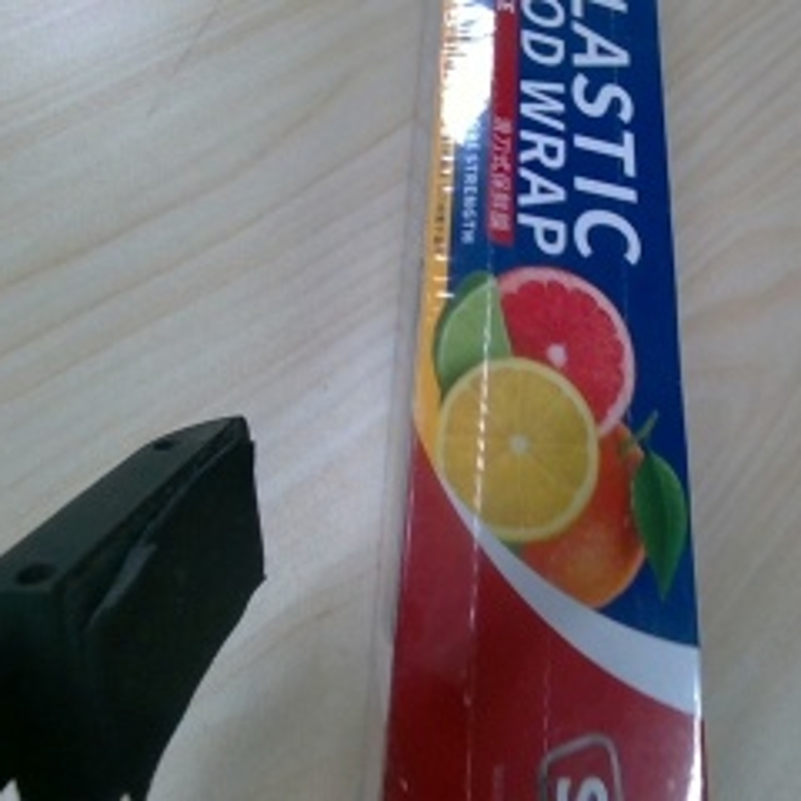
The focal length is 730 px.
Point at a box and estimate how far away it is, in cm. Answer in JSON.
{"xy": [545, 675], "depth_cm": 11.1}
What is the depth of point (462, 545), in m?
0.115
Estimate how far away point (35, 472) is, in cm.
15.5
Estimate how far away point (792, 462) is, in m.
0.195
